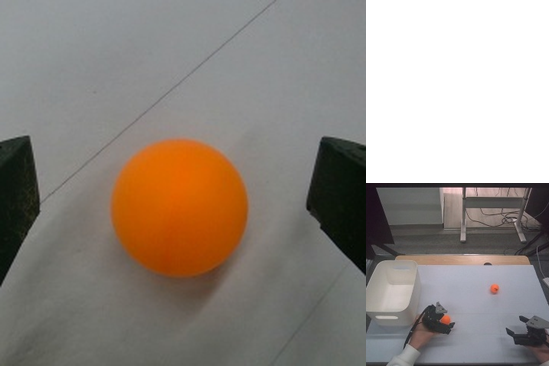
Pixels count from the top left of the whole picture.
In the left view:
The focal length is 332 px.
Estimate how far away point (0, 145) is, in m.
0.089
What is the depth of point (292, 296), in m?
0.110
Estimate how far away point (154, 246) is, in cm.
8.6
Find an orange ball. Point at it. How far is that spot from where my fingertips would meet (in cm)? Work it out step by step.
Where the fingertips would meet: pixel (166, 168), depth ≈ 10.8 cm
Orange ball: pixel (179, 206), depth ≈ 8.3 cm
Forward = object depth - fingertip depth = 8.3 - 10.8 = -2.5 cm
Right of the fingertips ≈ 0.2 cm
Down from the fingertips ≈ 1.1 cm
Straight-line distance = √(forward² + right² + down²) = √((-2.5)² + 0.2² + 1.1²) = 2.7 cm
